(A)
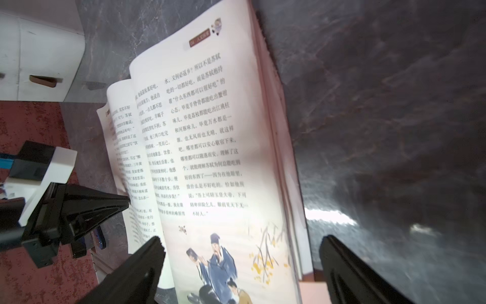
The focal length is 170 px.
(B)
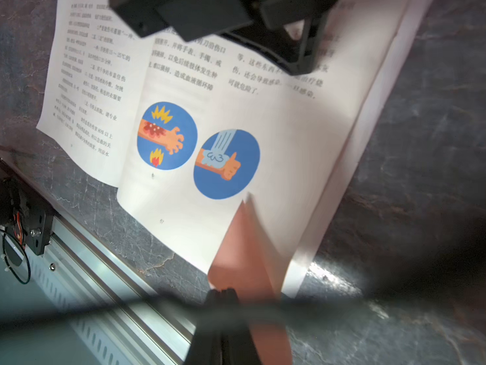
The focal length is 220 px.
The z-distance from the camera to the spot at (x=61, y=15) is 24.5 cm.
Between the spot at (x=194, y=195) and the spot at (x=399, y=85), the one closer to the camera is the spot at (x=399, y=85).
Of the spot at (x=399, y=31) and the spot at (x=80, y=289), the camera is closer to the spot at (x=399, y=31).
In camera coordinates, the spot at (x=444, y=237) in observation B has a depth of 13.2 cm.
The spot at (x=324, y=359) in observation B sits 15.8 cm from the camera.
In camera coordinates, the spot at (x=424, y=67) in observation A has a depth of 8.6 cm.
